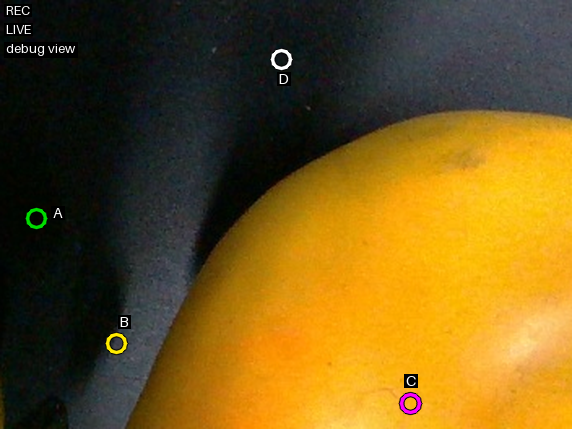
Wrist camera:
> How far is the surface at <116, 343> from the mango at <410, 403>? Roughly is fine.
8 centimeters
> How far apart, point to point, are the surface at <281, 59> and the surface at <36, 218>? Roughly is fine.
6 centimeters
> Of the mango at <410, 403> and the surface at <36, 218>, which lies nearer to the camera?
the mango at <410, 403>
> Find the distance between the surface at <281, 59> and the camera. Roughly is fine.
11 centimeters
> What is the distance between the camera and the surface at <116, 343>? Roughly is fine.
13 centimeters
